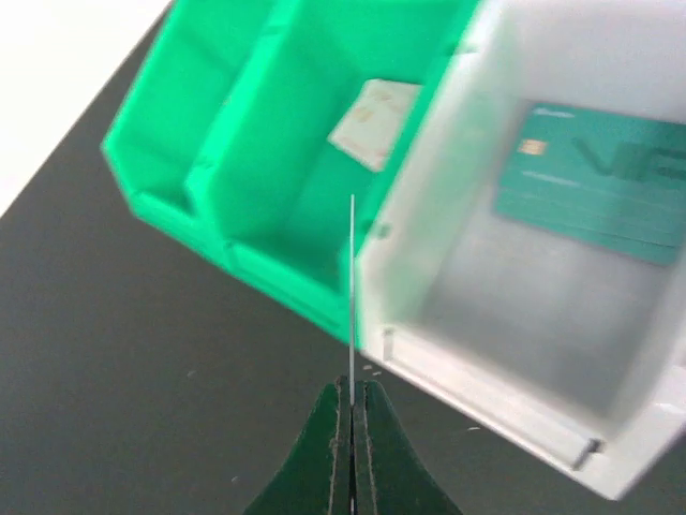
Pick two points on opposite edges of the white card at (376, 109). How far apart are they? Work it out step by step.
True size ≈ 5.9 cm
Endpoints: (353, 157), (391, 81)
Size in the image = √((391 − 353)² + (157 − 81)²) = 85 px
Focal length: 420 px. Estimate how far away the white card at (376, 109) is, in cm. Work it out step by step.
Distance = focal length × true size / size in the image = 420 × 5.9 / 85 = 29.2 cm
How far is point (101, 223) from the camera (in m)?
0.424
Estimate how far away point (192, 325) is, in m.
0.326
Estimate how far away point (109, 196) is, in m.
0.428
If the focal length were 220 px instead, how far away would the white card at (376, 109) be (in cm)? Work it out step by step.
Distance = focal length × true size / size in the image = 220 × 5.9 / 85 = 15.3 cm
